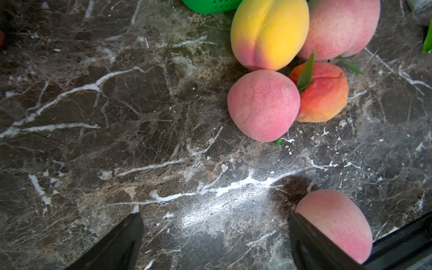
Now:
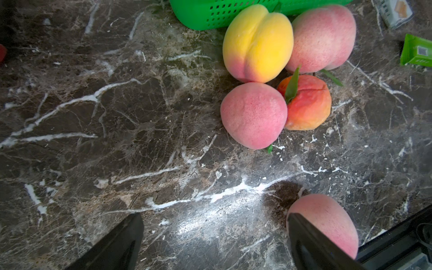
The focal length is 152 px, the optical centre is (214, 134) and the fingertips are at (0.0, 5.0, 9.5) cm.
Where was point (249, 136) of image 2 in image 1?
[258, 128]
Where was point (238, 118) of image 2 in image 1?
[247, 108]
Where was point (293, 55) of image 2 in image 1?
[307, 40]
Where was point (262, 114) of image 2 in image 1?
[273, 103]
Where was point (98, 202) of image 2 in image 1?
[102, 194]
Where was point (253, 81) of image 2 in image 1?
[263, 68]
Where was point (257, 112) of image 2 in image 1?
[268, 101]
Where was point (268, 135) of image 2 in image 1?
[279, 127]
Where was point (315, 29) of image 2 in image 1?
[334, 9]
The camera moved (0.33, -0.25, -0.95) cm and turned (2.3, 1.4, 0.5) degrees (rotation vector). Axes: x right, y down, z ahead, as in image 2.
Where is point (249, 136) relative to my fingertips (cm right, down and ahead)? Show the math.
In image 1: (258, 128)
Lens distortion: small
Corrected for the turn = (258, 128) rotated by (-2.3, -1.4, -0.5) degrees = (254, 134)
Disparity in x = 254 - 249 = 5 px, too small to triangulate
Depth: about 17.0 cm
Right of the camera = (x - centre x) * depth / focal length = (249 - 214) * 17.0 / 152 = 3.9 cm
Down from the camera = (y - centre y) * depth / focal length = (136 - 134) * 17.0 / 152 = 0.2 cm
Offset = (right, down, depth) - fingertips = (3.9, 0.2, 17.0) - (0.0, 5.0, 9.5) = (3.9, -4.8, 7.5) cm
If I closed now, would that point be between the fingertips? no
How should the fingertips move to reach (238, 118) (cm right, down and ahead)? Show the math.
In image 1: (247, 108)
Lens distortion: small
Corrected for the turn = (247, 108) rotated by (-2.3, -1.4, -0.5) degrees = (243, 114)
Disparity in x = 243 - 238 = 5 px, too small to triangulate
Depth: about 16.9 cm
Right of the camera = (x - centre x) * depth / focal length = (238 - 214) * 16.9 / 152 = 2.7 cm
Down from the camera = (y - centre y) * depth / focal length = (118 - 134) * 16.9 / 152 = -1.8 cm
Offset = (right, down, depth) - fingertips = (2.7, -1.8, 16.9) - (0.0, 5.0, 9.5) = (2.7, -6.8, 7.4) cm
If I closed now, would that point be between the fingertips? no
